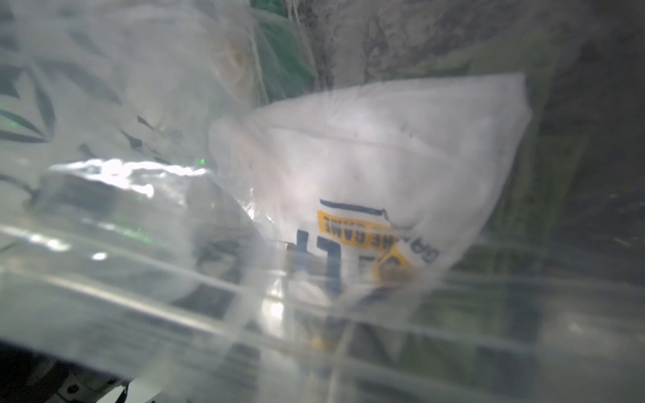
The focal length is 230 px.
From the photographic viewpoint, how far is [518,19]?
0.252 feet

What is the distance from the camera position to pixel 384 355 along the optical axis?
0.511 feet

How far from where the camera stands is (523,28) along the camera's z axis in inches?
3.00

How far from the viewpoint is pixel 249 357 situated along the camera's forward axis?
0.08 meters

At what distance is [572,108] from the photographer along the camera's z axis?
2.83 inches

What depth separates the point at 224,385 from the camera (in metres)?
0.07

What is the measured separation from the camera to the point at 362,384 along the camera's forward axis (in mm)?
169
